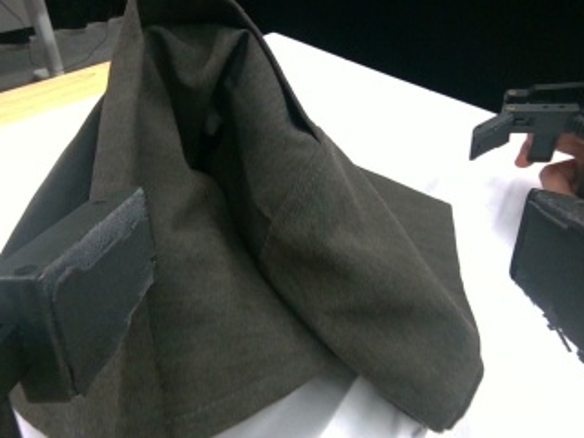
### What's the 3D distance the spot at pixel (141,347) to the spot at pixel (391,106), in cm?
41.2 centimetres.

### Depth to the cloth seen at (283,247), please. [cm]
18.8 centimetres.

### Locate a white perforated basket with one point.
Not found.

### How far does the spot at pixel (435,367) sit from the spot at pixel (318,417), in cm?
6.9 centimetres.

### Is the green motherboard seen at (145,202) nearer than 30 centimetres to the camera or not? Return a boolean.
Green motherboard not visible.

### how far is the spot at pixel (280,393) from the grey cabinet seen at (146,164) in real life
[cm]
Grey cabinet not found.

